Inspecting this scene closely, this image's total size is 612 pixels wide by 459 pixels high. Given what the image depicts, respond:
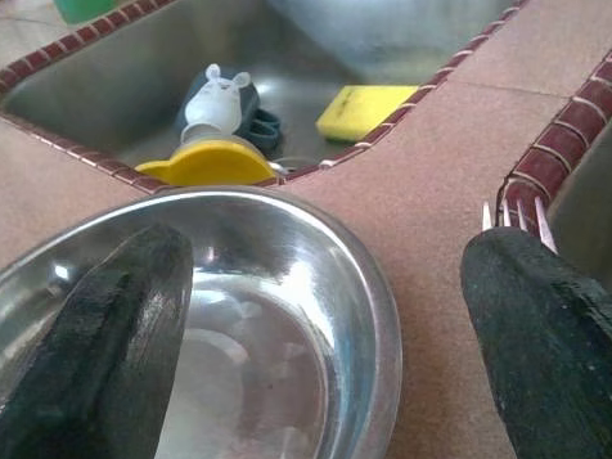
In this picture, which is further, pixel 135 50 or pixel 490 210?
pixel 135 50

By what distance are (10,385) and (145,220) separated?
13.3 cm

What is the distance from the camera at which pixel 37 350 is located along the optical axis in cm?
6.2

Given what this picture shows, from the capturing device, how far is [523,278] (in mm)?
79

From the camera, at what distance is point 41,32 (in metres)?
0.551

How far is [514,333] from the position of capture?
81mm

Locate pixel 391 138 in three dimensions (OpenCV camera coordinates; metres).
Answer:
(0.039, -0.041, 0.235)

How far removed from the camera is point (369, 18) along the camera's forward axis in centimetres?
49.7

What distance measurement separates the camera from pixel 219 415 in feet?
0.496

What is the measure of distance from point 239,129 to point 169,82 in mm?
124

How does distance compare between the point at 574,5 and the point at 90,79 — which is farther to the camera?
the point at 90,79

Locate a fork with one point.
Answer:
[545,230]

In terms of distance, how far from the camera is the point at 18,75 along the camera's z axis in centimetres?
47.6

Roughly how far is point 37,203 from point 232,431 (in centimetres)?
18.2

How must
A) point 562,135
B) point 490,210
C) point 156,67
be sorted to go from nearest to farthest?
point 490,210
point 562,135
point 156,67

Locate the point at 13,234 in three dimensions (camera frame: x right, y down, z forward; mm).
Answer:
(-143, 2, 247)

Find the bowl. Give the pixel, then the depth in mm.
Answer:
(217, 343), 170 mm

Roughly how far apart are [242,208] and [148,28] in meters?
0.456

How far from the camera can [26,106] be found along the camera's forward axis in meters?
0.471
